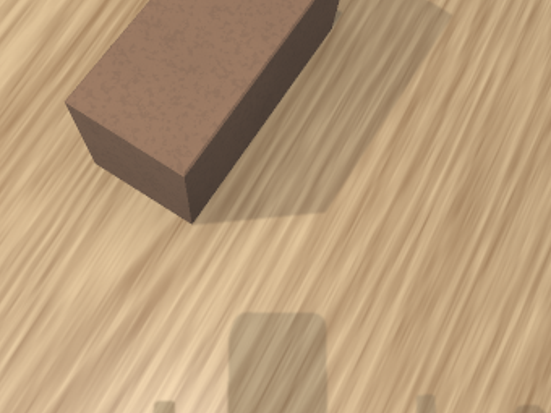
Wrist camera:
- closest between the box at column 208, row 63 and point column 17, row 224: The box at column 208, row 63
- closest between point column 208, row 99 and point column 28, row 128: Point column 208, row 99
- lens-to-point column 256, row 237 distance: 284 mm
- point column 263, row 148 z distance from camera: 297 mm
- distance between point column 521, row 44 and the box at column 208, row 63: 166 mm
- distance camera to point column 320, row 258: 284 mm
